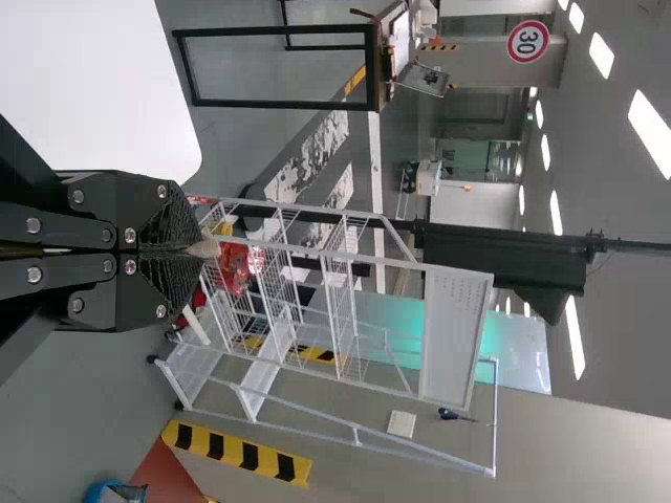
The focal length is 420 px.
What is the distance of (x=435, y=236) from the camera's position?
1.977 m

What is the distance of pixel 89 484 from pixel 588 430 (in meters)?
2.193

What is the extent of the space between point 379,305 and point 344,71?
256.0 centimetres

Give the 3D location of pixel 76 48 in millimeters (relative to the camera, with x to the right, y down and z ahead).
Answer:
(-380, -289, 587)

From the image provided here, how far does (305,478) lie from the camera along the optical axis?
186.5cm

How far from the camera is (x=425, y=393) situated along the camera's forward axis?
64.18 inches

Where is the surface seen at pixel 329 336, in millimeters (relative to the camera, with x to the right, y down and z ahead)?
(-63, 524, 2459)

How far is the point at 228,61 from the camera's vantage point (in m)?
2.238

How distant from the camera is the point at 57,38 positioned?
56.1 cm

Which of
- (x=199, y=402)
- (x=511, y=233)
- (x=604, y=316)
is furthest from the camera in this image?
(x=604, y=316)

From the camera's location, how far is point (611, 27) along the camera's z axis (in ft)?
15.952

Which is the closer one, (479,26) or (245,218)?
(245,218)

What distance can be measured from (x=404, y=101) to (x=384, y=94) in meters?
5.957

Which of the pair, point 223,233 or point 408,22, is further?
point 408,22

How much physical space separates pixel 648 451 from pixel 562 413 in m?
0.343

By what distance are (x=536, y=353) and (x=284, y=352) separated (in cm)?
141.4

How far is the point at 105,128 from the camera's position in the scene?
0.648 metres

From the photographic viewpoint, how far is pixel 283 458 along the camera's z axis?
1924 millimetres

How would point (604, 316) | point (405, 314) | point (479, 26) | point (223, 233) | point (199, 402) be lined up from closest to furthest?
point (223, 233)
point (199, 402)
point (405, 314)
point (604, 316)
point (479, 26)

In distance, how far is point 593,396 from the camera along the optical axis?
12.802 feet

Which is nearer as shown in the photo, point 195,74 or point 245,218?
point 195,74

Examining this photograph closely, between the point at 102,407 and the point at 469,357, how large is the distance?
1.489 metres

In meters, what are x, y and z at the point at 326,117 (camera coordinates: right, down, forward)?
(-0.125, -1.200, 3.764)
